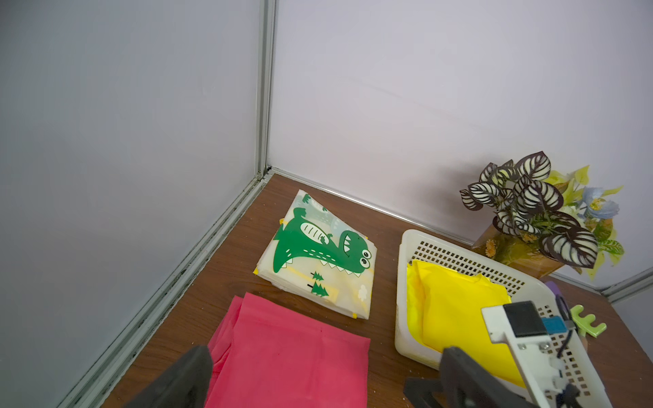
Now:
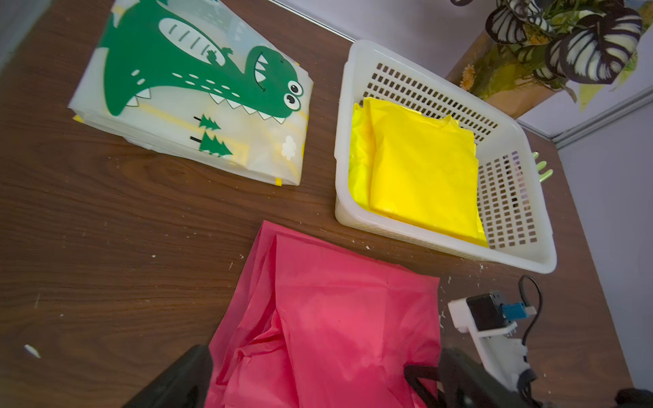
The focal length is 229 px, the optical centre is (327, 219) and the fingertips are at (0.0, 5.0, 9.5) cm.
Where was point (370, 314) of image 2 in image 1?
out of view
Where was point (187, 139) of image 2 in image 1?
[305, 285]
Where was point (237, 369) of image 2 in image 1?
out of view
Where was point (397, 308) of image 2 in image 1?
out of view
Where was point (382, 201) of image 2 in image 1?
[431, 337]
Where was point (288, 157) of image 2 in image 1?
[362, 299]
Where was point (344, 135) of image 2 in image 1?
[402, 287]
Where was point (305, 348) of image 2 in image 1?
out of view
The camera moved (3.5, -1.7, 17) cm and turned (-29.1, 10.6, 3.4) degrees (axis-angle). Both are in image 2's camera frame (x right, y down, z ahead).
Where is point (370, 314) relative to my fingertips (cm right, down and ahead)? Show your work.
Match in image 1: out of view, so can't triangulate
Depth ≈ 29.3 cm
Right of the camera ≈ 5.6 cm
Down from the camera ≈ 11.3 cm
Offset = (right, down, depth) - fingertips = (5.6, 11.3, 29.3) - (0.0, 5.0, 9.5) = (5.6, 6.3, 19.8) cm
Between the fingers? no
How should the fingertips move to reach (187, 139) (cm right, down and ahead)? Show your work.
Match in image 1: (305, 285)
Lens distortion: small
Corrected for the turn = (305, 285) rotated by (29.1, -10.6, -3.4) degrees = (261, 169)
Parallax in x = 261 - 187 = 74 px
Pixels from centre = 261 - 327 = -66 px
Depth = (focal length · move right - pixels from centre · move ahead) / parallax = (229 · 3.5 - (-66) · 17) / 74 = (801.5 - (-1122)) / 74 = 1923.5 / 74 = 26.0 cm
Right of the camera ≈ -15.9 cm
Down from the camera ≈ -8.6 cm
Offset = (right, down, depth) - fingertips = (-15.9, -8.6, 26.0) - (0.0, 5.0, 9.5) = (-15.9, -13.6, 16.5) cm
Between the fingers? no
